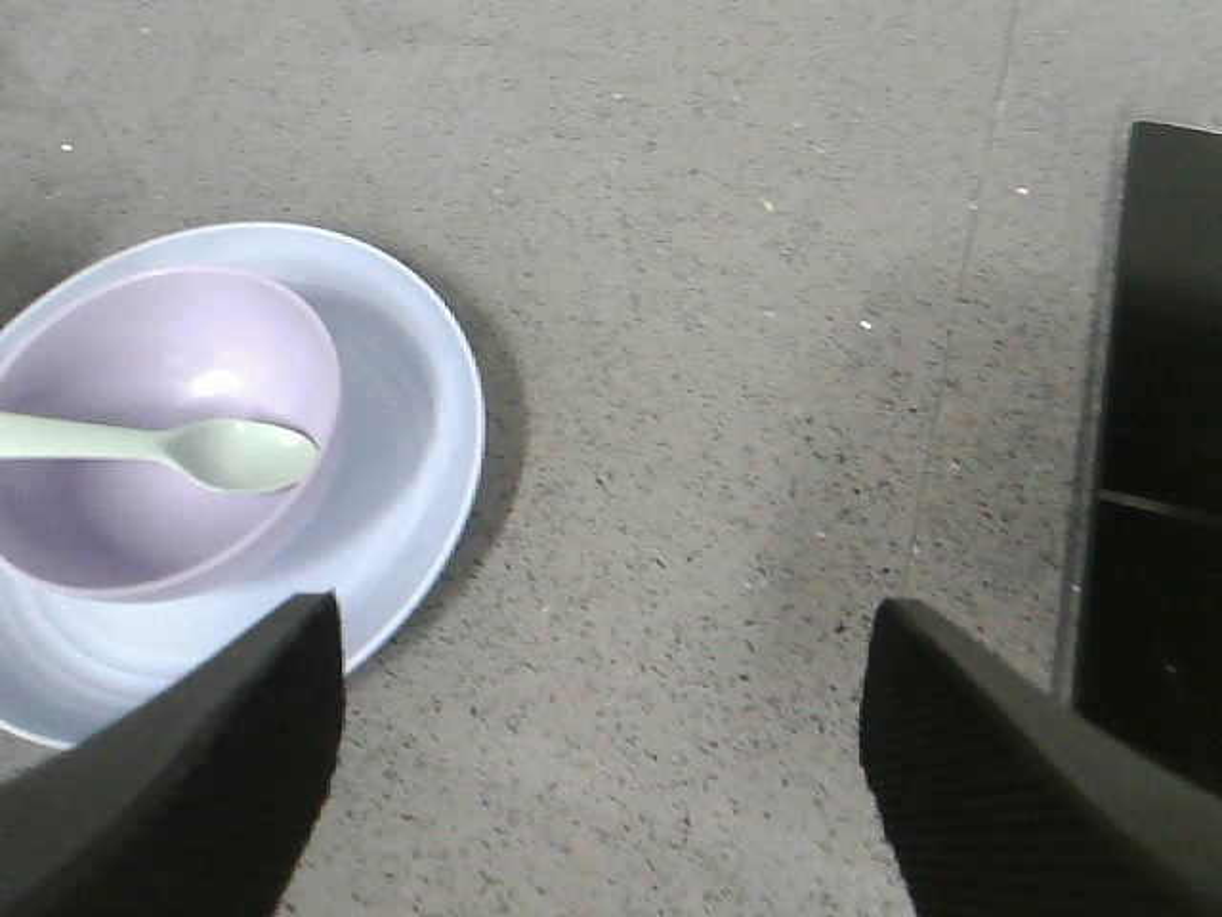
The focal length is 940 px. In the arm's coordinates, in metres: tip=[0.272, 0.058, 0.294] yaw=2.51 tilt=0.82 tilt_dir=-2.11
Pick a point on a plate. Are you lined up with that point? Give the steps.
Plate: pixel (83, 663)
Going straight down, the gripper lands at: (658, 804)
Offset right in the image ~ -0.207 m
Offset up in the image ~ 0.046 m
Image right, in the arm's axes = (cos(yaw), sin(yaw)) = (cos(2.51), sin(2.51)) = (-0.807, 0.590)
Image up, in the arm's axes = (-sin(yaw), cos(yaw)) = (-0.590, -0.807)
Move = offset right * image right + offset up * image up = -0.207 * (-0.807, 0.590) + 0.046 * (-0.590, -0.807) = (0.140, -0.159) m
Goal = tip + move = (0.272, 0.058) + (0.140, -0.159) = (0.412, -0.101) m
Length of the move = sqrt(0.140**2 + (-0.159)**2) = 0.212 m
Lined up (within 0.02 m)? 0.212 >= 0.02, so no
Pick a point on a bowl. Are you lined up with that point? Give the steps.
Bowl: pixel (180, 344)
Going straight down, the gripper lands at: (658, 804)
Offset right in the image ~ -0.191 m
Offset up in the image ~ 0.171 m
Image right, in the arm's axes = (cos(yaw), sin(yaw)) = (cos(2.51), sin(2.51)) = (-0.807, 0.590)
Image up, in the arm's axes = (-sin(yaw), cos(yaw)) = (-0.590, -0.807)
Move = offset right * image right + offset up * image up = -0.191 * (-0.807, 0.590) + 0.171 * (-0.590, -0.807) = (0.053, -0.251) m
Goal = tip + move = (0.272, 0.058) + (0.053, -0.251) = (0.325, -0.193) m
Length of the move = sqrt(0.053**2 + (-0.251)**2) = 0.257 m
Lined up (within 0.02 m)? 0.257 >= 0.02, so no
